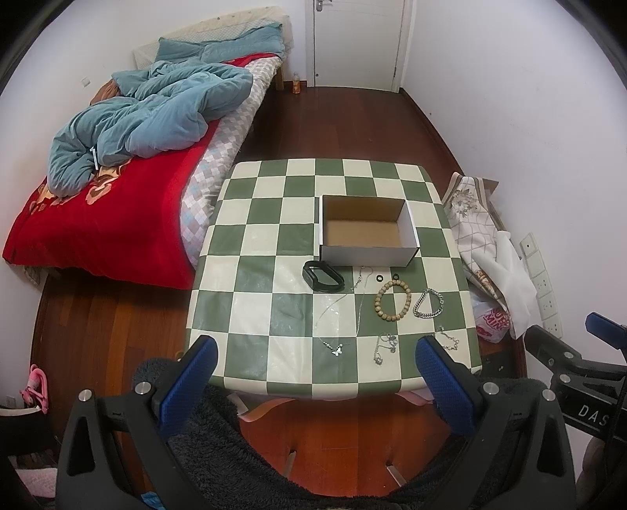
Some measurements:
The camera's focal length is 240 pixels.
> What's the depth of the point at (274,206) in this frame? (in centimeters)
The depth at the point at (274,206) is 54.4 centimetres.
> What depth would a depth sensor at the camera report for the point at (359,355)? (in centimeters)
From the viewpoint of this photo, the point at (359,355) is 38.8 centimetres away.
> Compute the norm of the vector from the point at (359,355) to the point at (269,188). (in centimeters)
The distance from the point at (359,355) to the point at (269,188) is 43.7 centimetres.
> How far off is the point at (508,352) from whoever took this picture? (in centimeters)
The distance between the camera and the point at (508,352) comes out to 74.5 centimetres.
